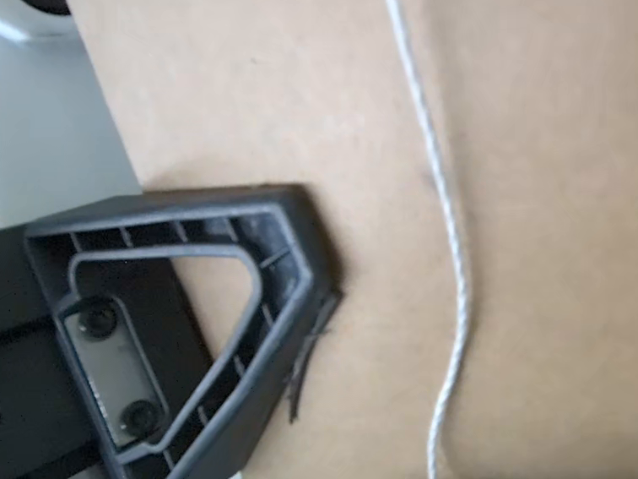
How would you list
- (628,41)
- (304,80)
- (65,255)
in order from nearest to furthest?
(628,41) → (304,80) → (65,255)

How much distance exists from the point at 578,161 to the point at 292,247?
0.047m

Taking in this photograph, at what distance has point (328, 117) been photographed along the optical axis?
0.268ft

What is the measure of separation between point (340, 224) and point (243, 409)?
44 millimetres

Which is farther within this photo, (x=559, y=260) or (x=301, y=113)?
(x=301, y=113)

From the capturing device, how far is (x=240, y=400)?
4.34 inches

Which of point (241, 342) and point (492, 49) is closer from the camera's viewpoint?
point (492, 49)

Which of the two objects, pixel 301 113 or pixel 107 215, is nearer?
pixel 301 113

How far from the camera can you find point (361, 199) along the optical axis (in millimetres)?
82

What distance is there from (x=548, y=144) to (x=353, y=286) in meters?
0.042

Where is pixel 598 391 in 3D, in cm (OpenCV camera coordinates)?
(3.5, 1.8, 6.4)

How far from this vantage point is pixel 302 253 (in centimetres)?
8.9

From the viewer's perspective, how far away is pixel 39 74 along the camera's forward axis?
0.522ft

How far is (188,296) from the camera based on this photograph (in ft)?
0.460

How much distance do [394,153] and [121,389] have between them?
3.51 inches

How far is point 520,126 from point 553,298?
2.0cm

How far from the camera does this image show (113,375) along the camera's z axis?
0.445ft

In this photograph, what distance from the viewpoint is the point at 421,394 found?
0.294ft

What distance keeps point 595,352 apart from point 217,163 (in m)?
0.073

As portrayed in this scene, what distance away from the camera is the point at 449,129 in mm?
66

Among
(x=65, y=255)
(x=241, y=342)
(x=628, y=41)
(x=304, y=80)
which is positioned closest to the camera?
(x=628, y=41)

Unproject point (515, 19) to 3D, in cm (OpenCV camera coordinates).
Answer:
(2.0, -2.1, 5.5)

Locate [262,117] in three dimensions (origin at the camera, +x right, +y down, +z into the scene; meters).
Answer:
(-0.007, -0.018, 0.094)
